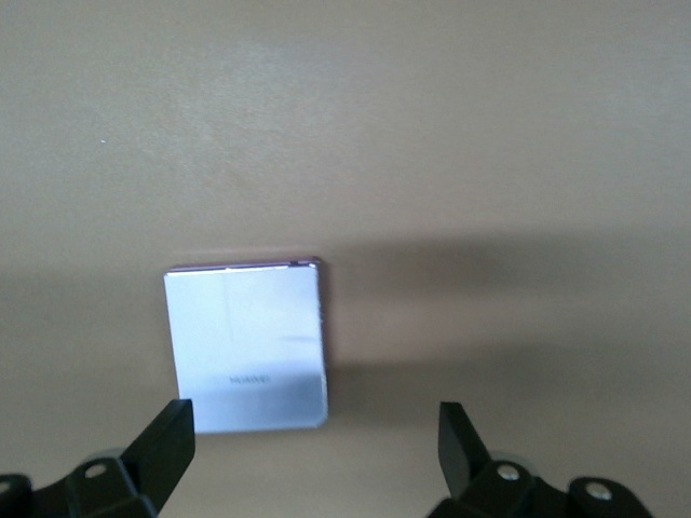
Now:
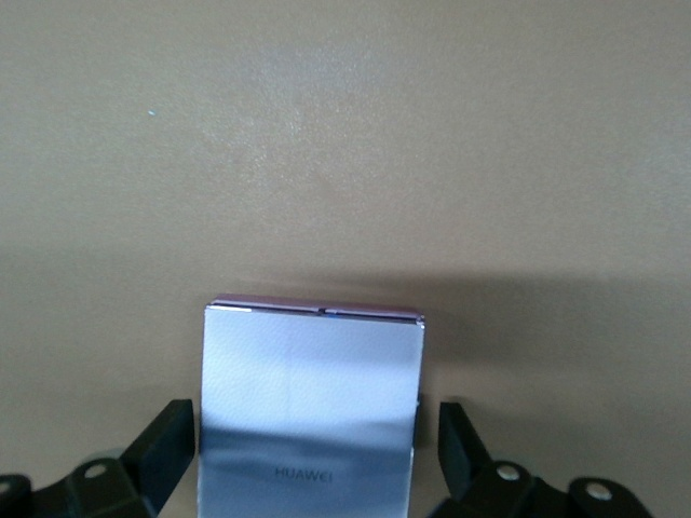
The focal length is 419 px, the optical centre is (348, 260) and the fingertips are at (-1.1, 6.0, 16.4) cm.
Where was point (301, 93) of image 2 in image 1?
[210, 112]
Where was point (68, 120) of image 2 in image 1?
[42, 154]
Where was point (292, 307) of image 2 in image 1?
[222, 266]
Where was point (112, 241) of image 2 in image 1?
[91, 238]
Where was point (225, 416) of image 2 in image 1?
[190, 346]
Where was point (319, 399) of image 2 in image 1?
[252, 328]
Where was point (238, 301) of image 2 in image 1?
[185, 268]
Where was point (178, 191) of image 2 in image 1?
[133, 196]
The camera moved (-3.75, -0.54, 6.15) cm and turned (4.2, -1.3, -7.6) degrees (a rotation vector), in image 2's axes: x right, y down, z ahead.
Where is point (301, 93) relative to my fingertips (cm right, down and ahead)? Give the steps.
Match in image 1: (210, 112)
Lens distortion: small
Without the rotation = (210, 112) rotated by (-4.2, 1.3, 7.6) degrees = (242, 131)
Shift in x = 242 - 301 = -59 px
Pixels from centre = 242 - 348 = -106 px
Depth = (focal length * move right - pixels from centre * move ahead) / shift = (419 * (-3.75) - (-106) * 6.15) / (-59) = (-1571.25 - (-651.9)) / (-59) = -919.35 / (-59) = 15.6 cm
Right of the camera = (x - centre x) * depth / focal length = (301 - 348) * 15.6 / 419 = -1.7 cm
Down from the camera = (y - centre y) * depth / focal length = (93 - 260) * 15.6 / 419 = -6.2 cm
Offset = (right, down, depth) - fingertips = (-1.7, -6.2, 15.6) - (-1.1, 6.0, 16.4) = (-0.6, -12.2, -0.8) cm
Would closing now pinch that exact spot? no
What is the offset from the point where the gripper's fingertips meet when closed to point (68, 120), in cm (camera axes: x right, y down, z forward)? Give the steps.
Match in image 1: (42, 154)
Lens distortion: small
Without the rotation = (42, 154) rotated by (-4.2, 1.3, 7.6) degrees = (76, 150)
Shift in y = 150 - 120 = 30 px
Pixels from centre = 150 - 260 = -110 px
Depth = (focal length * move down - pixels from centre * move ahead) / shift = (419 * (-0.54) - (-110) * 6.15) / 30 = (-226.26 - (-676.5)) / 30 = 450.24 / 30 = 15.0 cm
Right of the camera = (x - centre x) * depth / focal length = (68 - 348) * 15.0 / 419 = -10.0 cm
Down from the camera = (y - centre y) * depth / focal length = (120 - 260) * 15.0 / 419 = -5.0 cm
Offset = (right, down, depth) - fingertips = (-10.0, -5.0, 15.0) - (-1.1, 6.0, 16.4) = (-8.9, -11.0, -1.4) cm
Would closing now pinch that exact spot? no
